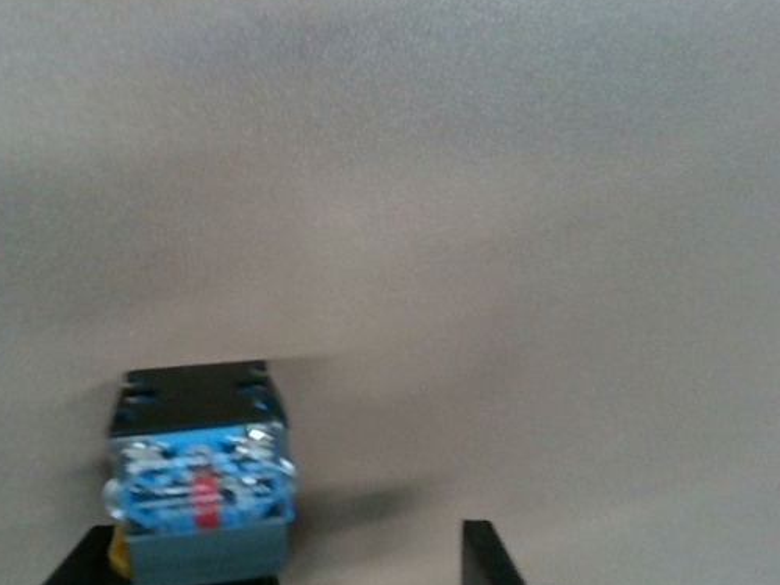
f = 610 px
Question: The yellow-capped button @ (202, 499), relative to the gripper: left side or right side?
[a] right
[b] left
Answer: b

